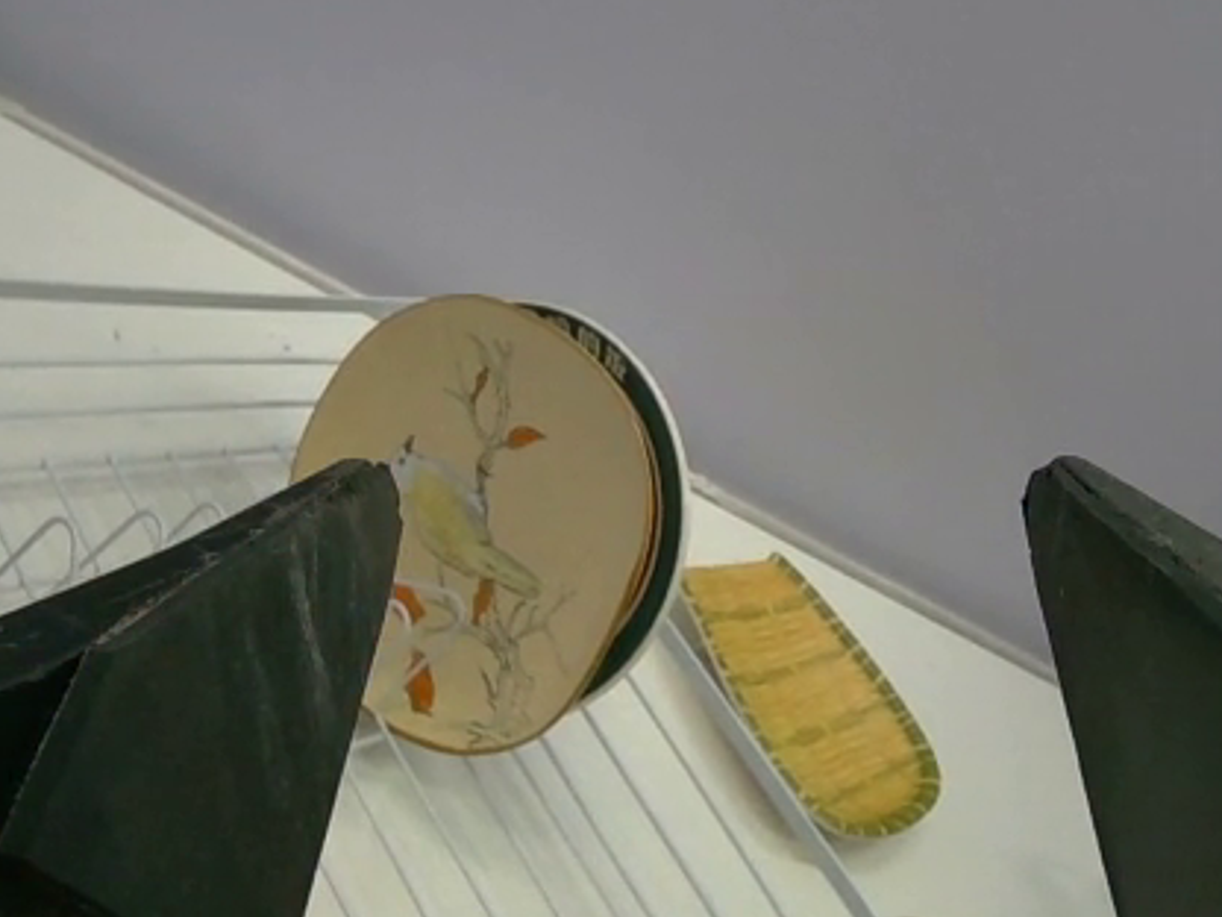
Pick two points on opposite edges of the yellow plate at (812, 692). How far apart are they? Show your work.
Actual span ~ 20.2 cm
Edges: (723, 565), (903, 826)
Apparent span = sqrt((903 - 723)**2 + (826 - 565)**2) = 317 px
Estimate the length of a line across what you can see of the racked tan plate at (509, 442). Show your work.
Actual span ~ 19.7 cm
Edges: (419, 303), (554, 720)
Apparent span = sqrt((554 - 419)**2 + (720 - 303)**2) = 438 px
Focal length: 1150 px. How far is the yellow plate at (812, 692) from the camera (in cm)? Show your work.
Distance from the camera = focal length * actual span / apparent span = 1150 * 20.2 / 317 = 73.3 cm
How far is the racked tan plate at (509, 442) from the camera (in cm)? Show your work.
Distance from the camera = focal length * actual span / apparent span = 1150 * 19.7 / 438 = 51.7 cm
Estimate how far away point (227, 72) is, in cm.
70.6
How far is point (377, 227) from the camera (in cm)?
77.4
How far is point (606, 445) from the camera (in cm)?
49.1
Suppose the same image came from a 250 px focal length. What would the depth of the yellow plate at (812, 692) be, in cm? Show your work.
Distance from the camera = focal length * actual span / apparent span = 250 * 20.2 / 317 = 15.9 cm
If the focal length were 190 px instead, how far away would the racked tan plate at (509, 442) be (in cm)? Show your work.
Distance from the camera = focal length * actual span / apparent span = 190 * 19.7 / 438 = 8.5 cm
